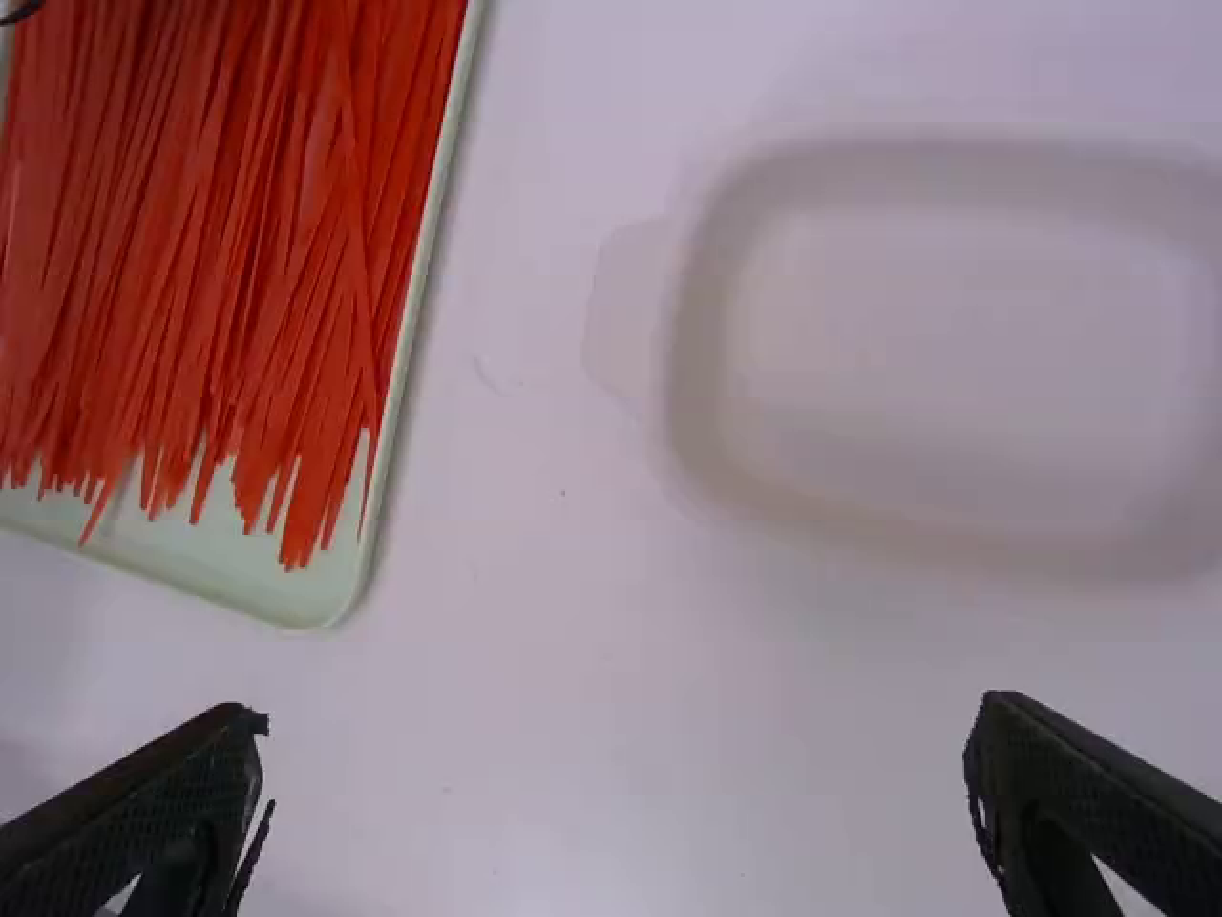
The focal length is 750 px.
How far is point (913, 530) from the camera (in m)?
0.266
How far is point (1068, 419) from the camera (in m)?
0.252
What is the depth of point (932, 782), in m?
0.266
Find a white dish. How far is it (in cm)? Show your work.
Pixel: (955, 344)
Opposite edges: (942, 142), (942, 560)
Size in the image = 560 - 142 = 418 px
Actual size ~ 14.8 cm
Depth = focal length * actual size / size in the image = 750 * 14.8 / 418 = 26.6 cm
